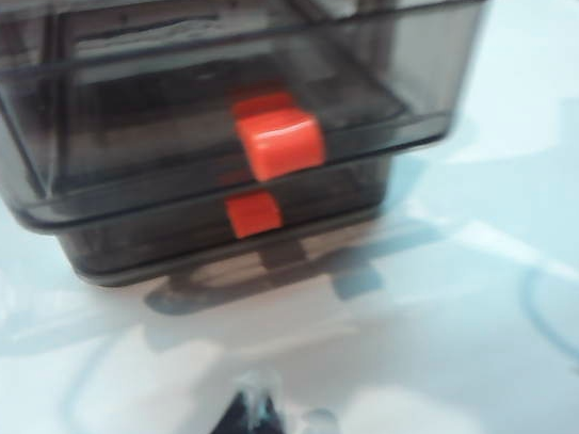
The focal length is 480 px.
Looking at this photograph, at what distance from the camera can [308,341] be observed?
16.2 centimetres

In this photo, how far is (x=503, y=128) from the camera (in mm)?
260

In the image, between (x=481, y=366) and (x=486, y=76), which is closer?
(x=481, y=366)

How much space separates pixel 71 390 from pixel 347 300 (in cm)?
9.4

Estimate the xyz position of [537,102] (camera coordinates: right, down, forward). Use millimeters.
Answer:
(145, -66, 280)

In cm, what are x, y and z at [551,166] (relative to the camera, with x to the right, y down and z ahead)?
(12.7, -2.4, 23.2)

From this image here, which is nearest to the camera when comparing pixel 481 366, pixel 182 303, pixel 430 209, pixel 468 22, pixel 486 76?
pixel 468 22

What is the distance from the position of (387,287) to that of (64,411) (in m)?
0.11

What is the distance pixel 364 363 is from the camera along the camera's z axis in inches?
6.12

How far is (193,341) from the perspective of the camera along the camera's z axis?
16.4 centimetres

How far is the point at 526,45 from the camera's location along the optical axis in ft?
1.13

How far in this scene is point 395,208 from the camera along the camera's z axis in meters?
0.21

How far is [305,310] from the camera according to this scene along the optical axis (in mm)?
172

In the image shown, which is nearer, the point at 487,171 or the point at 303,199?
the point at 303,199

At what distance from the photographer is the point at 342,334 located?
16.4 cm

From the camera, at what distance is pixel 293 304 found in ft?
0.57

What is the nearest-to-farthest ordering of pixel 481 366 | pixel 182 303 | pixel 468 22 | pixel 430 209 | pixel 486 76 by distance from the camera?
pixel 468 22, pixel 481 366, pixel 182 303, pixel 430 209, pixel 486 76

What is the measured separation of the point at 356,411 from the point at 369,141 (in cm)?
8.2

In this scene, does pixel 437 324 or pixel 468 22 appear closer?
pixel 468 22

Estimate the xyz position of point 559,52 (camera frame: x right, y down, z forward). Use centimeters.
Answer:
(18.6, -11.3, 33.2)

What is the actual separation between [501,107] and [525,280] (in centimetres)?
13.7

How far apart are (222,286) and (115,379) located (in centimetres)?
4.7

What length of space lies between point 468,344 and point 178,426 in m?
0.10
